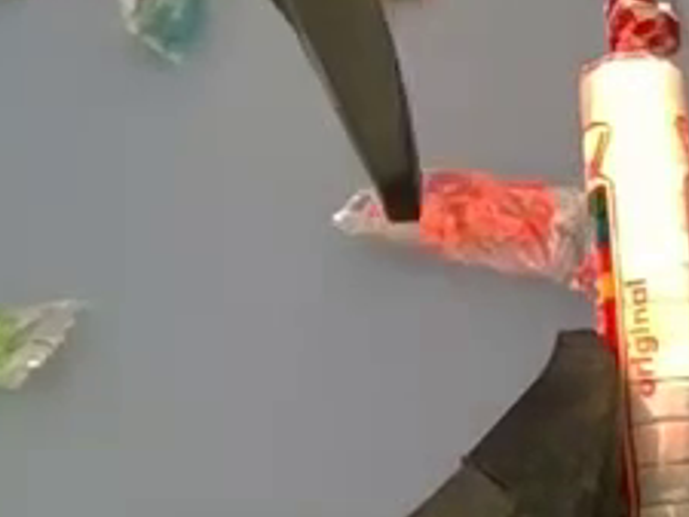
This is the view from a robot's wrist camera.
straight-line distance the surface at (47,445) to the surface at (7,139):
13.3cm
the surface at (47,445) range from camera:
29.2cm
the surface at (405,497) distance to camera:
25.0cm
closer one (the surface at (439,402), the surface at (7,139)):
the surface at (439,402)
the surface at (678,178) vs the surface at (114,139) farther:
the surface at (114,139)
the surface at (454,99) depth (from camera):
33.3cm
d(the surface at (439,402), the surface at (678,178)):
16.8cm
